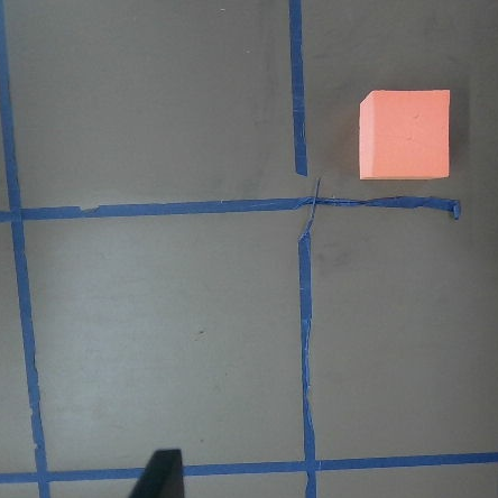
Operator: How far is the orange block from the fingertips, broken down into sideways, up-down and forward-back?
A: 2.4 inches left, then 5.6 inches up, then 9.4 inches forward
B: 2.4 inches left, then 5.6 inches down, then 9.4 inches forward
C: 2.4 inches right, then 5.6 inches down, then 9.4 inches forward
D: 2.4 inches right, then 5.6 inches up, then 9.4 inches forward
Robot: D
